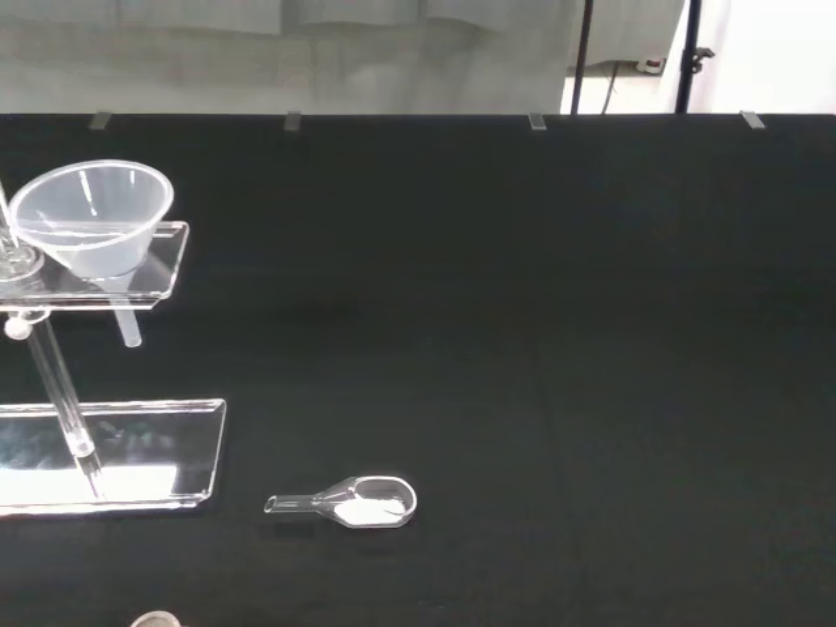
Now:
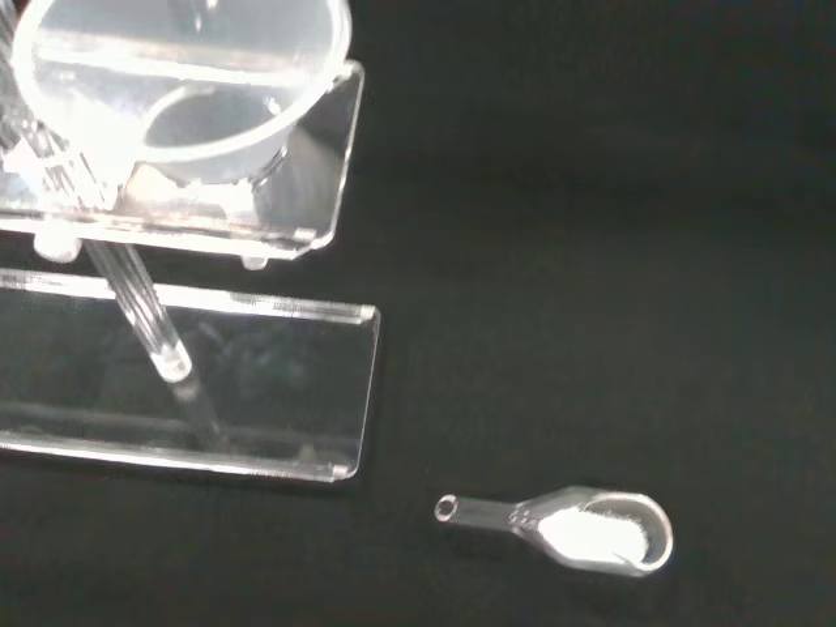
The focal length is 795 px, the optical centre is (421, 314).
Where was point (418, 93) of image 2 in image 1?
[250, 274]
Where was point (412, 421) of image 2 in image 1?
[248, 462]
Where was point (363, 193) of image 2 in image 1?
[213, 335]
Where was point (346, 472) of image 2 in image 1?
[202, 497]
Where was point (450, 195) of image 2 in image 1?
[273, 330]
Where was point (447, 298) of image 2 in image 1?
[272, 389]
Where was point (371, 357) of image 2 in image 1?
[220, 428]
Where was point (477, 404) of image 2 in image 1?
[293, 447]
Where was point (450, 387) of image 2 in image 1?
[274, 440]
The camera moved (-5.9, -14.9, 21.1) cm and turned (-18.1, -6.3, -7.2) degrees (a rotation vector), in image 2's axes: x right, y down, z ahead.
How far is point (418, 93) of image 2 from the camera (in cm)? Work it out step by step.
Match in image 1: (250, 274)
Lens distortion: small
Corrected for the turn = (250, 274) rotated by (18.1, 6.3, 7.2) degrees = (354, -5)
Shift in y = -5 − 93 = -98 px
Pixels from centre = -5 − 314 = -319 px
Depth = (focal length × move down − pixels from centre × move ahead) / shift = (795 × (-14.9) − (-319) × 21.1) / (-98) = (-11845.5 − (-6730.9)) / (-98) = -5114.6 / (-98) = 52.2 cm
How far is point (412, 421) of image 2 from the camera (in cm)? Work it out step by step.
Match in image 1: (248, 462)
Lens distortion: small
Corrected for the turn = (248, 462) rotated by (18.1, 6.3, 7.2) degrees = (338, 192)
Shift in y = 192 − 421 = -229 px
Pixels from centre = 192 − 314 = -122 px
Depth = (focal length × move down − pixels from centre × move ahead) / shift = (795 × (-14.9) − (-122) × 21.1) / (-229) = (-11845.5 − (-2574.2)) / (-229) = -9271.3 / (-229) = 40.5 cm
